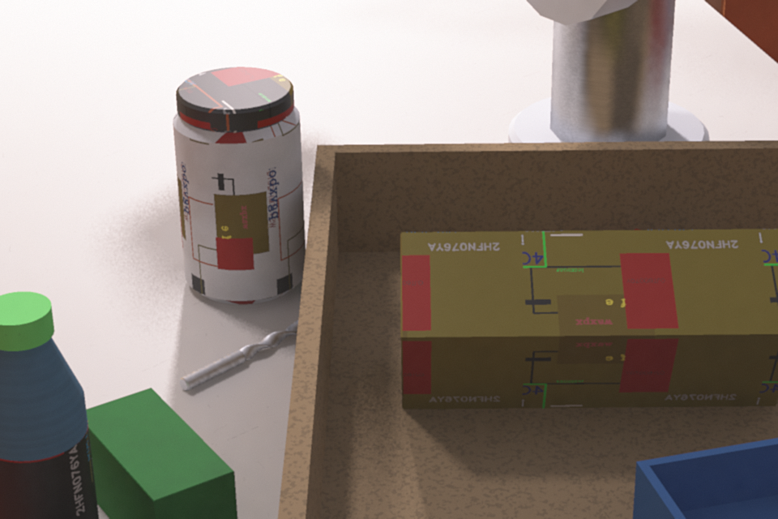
**Question:** The drill bit is how far from the camera (centimetres)? Answer in JSON.
**Answer:** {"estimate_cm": 100}

**Question:** how wide the jar is (centimetres)? Answer in JSON.
**Answer:** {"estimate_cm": 8}

**Question:** So how long's the jar (centimetres)? Answer in JSON.
**Answer:** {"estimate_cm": 15}

**Question:** depth check: the jar vs the block at x=156, y=463, which is farther
Answer in JSON.
**Answer:** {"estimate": "jar"}

